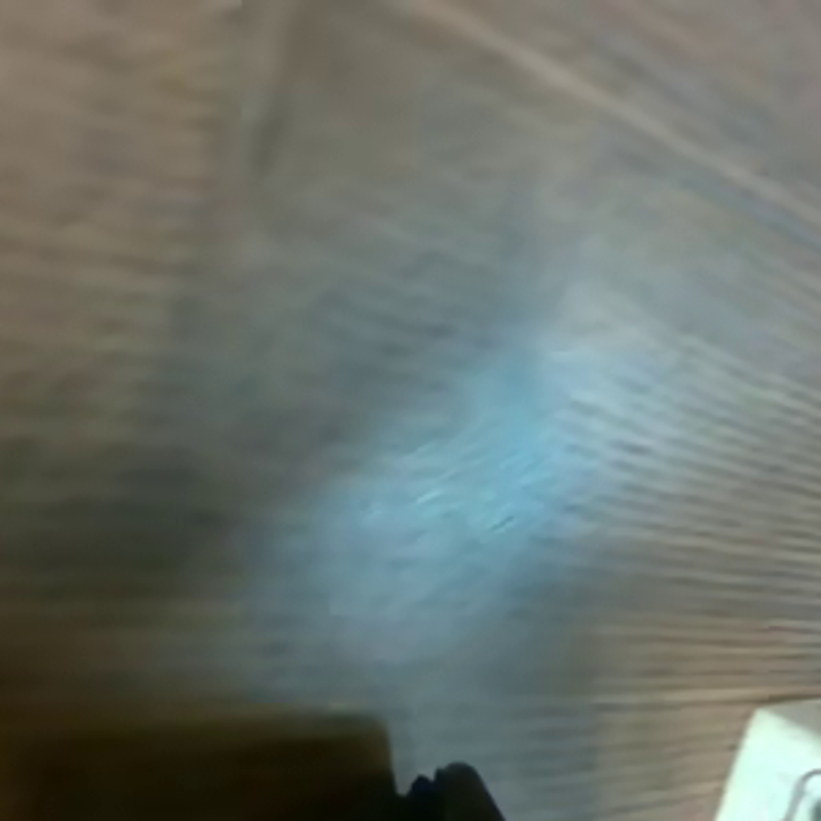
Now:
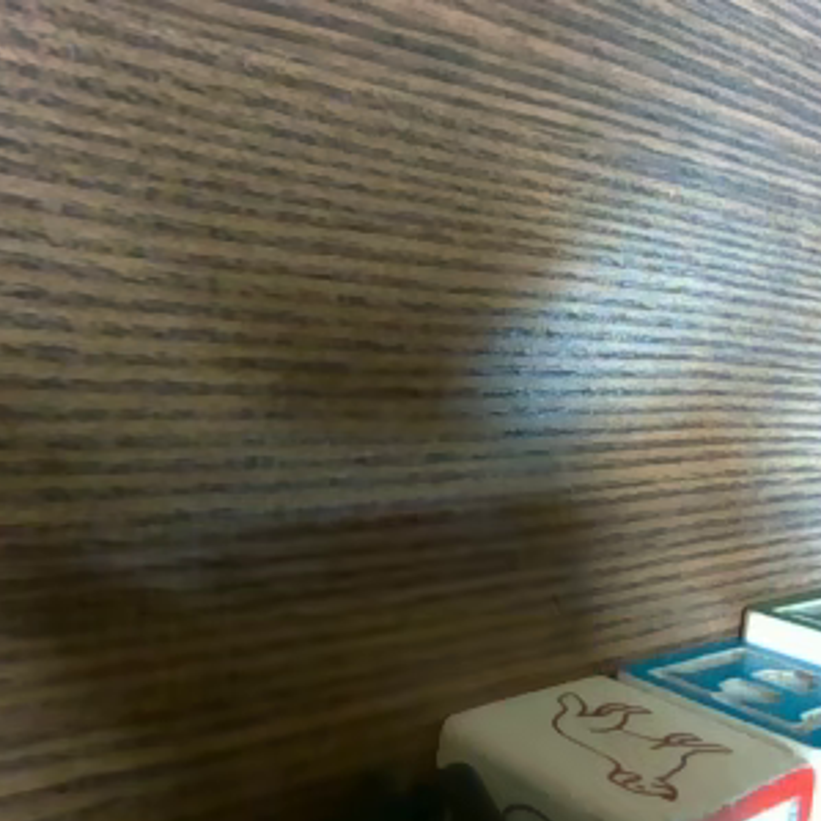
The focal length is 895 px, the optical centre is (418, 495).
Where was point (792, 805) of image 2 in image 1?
out of view
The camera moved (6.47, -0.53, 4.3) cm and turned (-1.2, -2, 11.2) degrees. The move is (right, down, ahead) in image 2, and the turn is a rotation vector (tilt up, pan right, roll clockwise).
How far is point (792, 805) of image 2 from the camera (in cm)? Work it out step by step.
Same point in image 1: out of view, so can't triangulate
Depth ≈ 9.6 cm
